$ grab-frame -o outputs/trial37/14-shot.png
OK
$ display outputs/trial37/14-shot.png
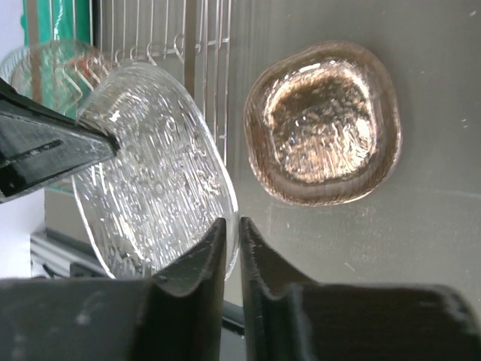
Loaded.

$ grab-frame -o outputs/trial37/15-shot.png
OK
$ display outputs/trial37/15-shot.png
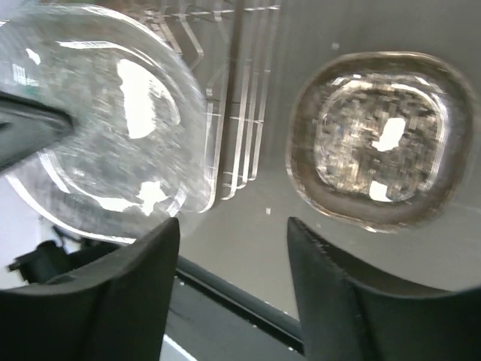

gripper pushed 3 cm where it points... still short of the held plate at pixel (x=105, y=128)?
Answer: yes
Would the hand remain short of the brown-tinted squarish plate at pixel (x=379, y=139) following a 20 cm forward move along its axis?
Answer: no
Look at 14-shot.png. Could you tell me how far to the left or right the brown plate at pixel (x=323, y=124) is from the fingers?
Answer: right 8.3 cm
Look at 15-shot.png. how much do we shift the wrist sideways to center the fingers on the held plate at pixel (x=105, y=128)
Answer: left 7.4 cm
